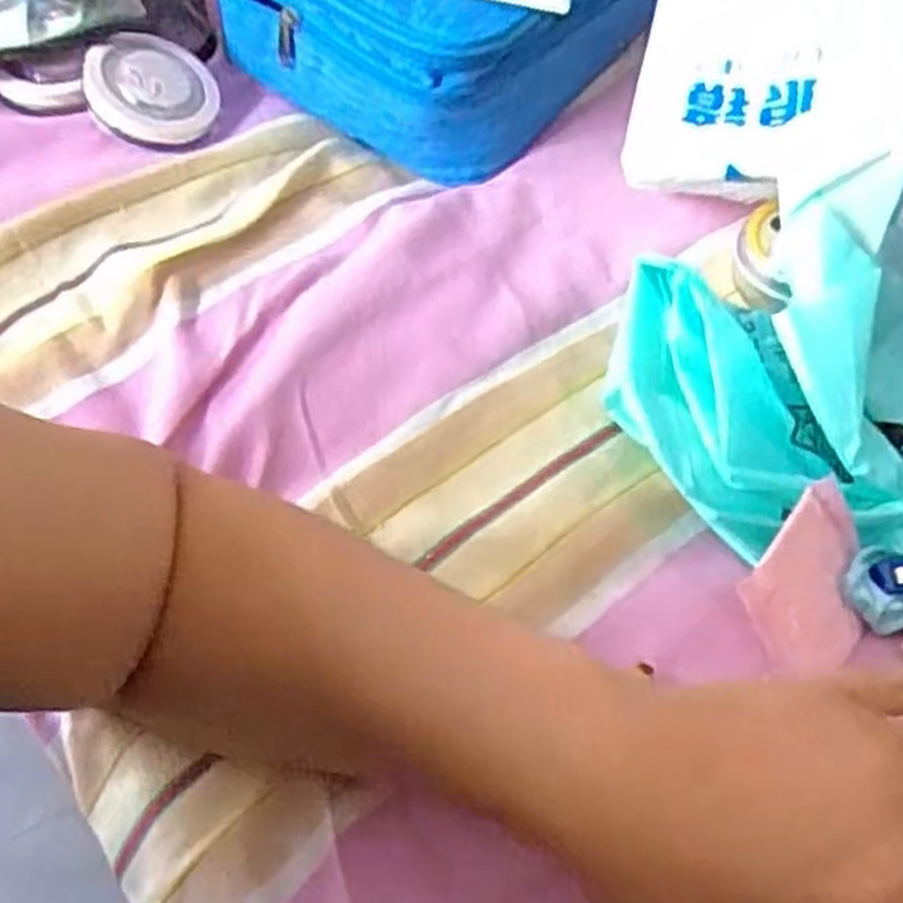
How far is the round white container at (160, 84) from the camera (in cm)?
52.8
